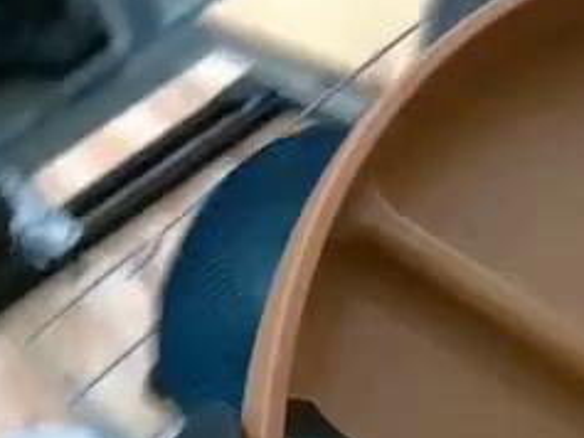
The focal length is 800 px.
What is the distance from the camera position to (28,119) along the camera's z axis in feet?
8.179

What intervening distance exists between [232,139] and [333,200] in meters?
0.814

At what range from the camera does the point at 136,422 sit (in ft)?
2.151

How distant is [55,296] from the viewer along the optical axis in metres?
0.794

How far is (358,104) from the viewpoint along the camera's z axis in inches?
35.66

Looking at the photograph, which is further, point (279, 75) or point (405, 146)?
point (279, 75)

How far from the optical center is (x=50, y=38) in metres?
2.814

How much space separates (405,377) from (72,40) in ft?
9.331

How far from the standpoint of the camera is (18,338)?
30.08 inches

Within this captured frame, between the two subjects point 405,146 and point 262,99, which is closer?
point 405,146

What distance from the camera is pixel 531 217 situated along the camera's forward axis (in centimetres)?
14.3

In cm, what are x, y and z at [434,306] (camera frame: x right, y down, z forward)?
(2.2, 1.4, 13.0)

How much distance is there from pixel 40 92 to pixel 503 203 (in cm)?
263.3

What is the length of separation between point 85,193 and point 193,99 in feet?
0.605

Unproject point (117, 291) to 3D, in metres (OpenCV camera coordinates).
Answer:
(-0.174, 0.072, 0.780)

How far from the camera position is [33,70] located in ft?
8.928

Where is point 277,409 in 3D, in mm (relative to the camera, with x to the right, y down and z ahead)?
(-2, 23, 95)

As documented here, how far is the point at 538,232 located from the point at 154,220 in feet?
2.394

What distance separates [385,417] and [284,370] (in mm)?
31

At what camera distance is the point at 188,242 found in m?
0.454
